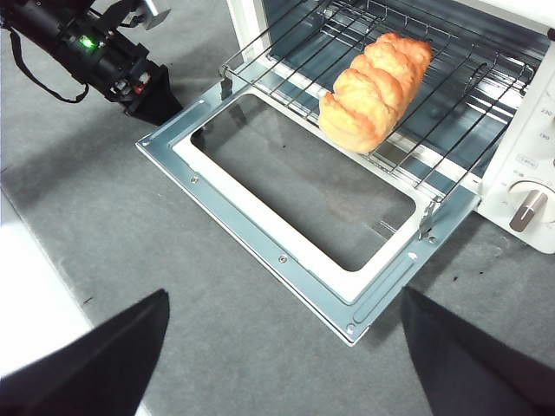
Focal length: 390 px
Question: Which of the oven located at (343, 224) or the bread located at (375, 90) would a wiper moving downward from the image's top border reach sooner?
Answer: the bread

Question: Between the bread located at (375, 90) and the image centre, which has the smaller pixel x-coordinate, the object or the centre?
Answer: the centre

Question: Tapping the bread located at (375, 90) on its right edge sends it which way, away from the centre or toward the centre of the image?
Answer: toward the centre

